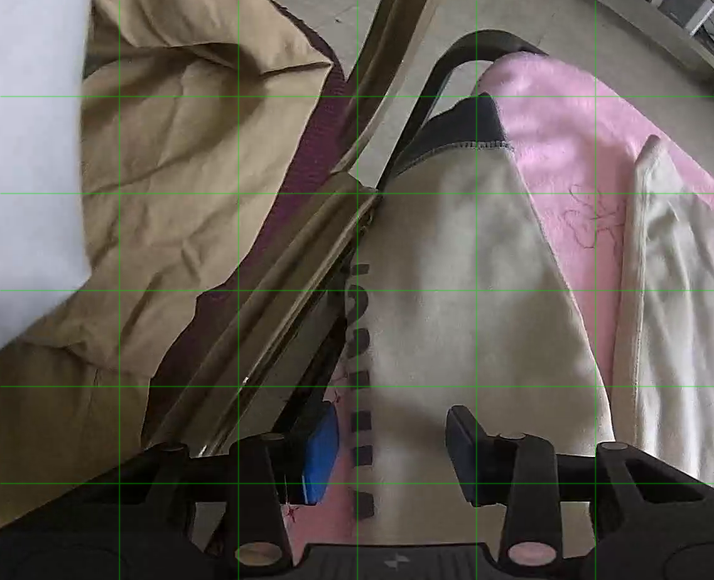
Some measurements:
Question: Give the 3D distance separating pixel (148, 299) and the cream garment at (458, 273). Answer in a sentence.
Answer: The segment joining pixel (148, 299) and the cream garment at (458, 273) has a length of 0.125 m.

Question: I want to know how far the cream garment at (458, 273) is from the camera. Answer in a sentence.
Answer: From the lens, the cream garment at (458, 273) is about 0.190 m away.

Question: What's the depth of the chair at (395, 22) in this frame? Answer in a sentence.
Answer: The image puts the chair at (395, 22) at a depth of 0.208 m.

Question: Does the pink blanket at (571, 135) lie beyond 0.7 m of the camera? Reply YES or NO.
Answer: NO.

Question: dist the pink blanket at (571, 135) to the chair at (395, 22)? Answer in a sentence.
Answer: A straight line from the pink blanket at (571, 135) to the chair at (395, 22) would be 0.155 m long.

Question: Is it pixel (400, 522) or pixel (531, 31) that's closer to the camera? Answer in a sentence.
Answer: Comparing pixel (400, 522) with pixel (531, 31), the nearer to the camera is pixel (400, 522).

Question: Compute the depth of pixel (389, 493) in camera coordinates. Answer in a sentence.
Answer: The estimated depth of pixel (389, 493) from the camera is 0.145 m.

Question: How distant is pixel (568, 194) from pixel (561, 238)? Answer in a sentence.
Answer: Taking depth into account, pixel (561, 238) and pixel (568, 194) are 0.039 m apart.

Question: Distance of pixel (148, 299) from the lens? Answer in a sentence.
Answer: The range from the camera to pixel (148, 299) is 0.107 m.

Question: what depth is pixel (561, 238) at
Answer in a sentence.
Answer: From the viewpoint of this photo, pixel (561, 238) is 0.237 m away.

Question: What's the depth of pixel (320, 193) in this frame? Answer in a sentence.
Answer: The distance between the lens and pixel (320, 193) is 0.199 m.

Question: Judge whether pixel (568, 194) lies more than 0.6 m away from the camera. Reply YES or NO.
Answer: NO.

